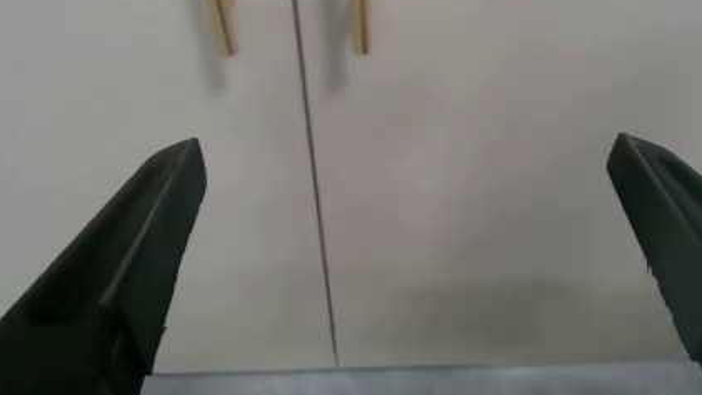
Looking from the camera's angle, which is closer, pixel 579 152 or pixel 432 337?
pixel 579 152

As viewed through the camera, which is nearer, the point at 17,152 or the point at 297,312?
the point at 17,152

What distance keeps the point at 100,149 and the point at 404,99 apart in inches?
8.86

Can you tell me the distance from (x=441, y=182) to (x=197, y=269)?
24.4cm

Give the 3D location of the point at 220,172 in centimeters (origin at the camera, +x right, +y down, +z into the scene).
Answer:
(-10.0, -2.0, 42.4)

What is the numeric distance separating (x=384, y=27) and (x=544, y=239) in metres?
0.266

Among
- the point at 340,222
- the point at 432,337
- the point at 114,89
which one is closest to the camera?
the point at 114,89

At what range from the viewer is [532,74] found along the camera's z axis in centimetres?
36.2

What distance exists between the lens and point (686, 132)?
403 mm

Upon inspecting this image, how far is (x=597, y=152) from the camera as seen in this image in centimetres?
41.6

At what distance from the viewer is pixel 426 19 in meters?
0.332

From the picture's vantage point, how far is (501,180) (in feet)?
1.438

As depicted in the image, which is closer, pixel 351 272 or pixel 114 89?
pixel 114 89

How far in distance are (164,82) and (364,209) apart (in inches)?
7.41

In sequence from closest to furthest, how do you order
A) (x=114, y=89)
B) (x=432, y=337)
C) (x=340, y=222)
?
1. (x=114, y=89)
2. (x=340, y=222)
3. (x=432, y=337)

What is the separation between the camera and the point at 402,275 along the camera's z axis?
1.753ft

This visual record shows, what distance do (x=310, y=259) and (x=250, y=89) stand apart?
19.5cm

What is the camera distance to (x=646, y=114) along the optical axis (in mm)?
389

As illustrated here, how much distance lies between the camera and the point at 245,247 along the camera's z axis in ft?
1.621

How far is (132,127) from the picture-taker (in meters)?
0.390

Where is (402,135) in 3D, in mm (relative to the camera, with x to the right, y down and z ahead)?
(39, -47, 401)

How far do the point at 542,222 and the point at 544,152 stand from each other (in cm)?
8.6

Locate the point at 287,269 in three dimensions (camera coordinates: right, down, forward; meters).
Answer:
(-0.059, 0.067, 0.522)
